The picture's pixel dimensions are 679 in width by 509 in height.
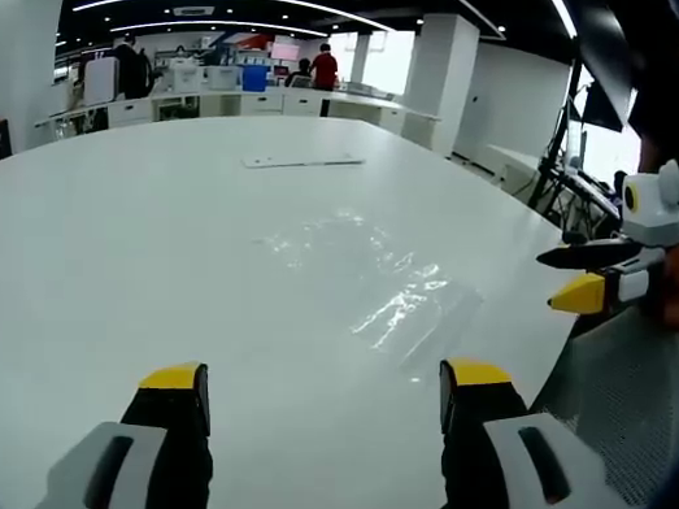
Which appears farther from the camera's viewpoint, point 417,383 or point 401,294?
point 401,294

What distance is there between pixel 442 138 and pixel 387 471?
5.04m

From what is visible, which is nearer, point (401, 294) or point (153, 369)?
point (153, 369)

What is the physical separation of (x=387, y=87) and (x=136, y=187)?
601.6cm

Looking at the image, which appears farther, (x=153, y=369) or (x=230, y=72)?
(x=230, y=72)

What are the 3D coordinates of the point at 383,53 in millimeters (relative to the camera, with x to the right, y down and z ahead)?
(1078, -4466, 4929)

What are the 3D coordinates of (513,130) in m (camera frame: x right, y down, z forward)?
(3.163, -2.140, 3.831)

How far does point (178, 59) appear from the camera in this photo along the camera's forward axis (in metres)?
3.35

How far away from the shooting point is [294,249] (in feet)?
1.06

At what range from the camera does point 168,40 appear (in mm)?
3625

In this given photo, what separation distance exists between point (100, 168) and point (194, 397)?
2.078ft

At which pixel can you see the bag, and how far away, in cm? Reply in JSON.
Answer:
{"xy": [373, 275], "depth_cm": 31.5}

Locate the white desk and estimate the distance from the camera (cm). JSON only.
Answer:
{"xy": [94, 251], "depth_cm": 23.7}

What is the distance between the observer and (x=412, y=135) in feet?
13.13

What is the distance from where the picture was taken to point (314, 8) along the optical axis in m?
4.31

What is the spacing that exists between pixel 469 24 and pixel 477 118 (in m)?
1.89

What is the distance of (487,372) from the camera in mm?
90

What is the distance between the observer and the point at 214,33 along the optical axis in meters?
4.13

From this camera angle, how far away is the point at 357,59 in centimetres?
539.8
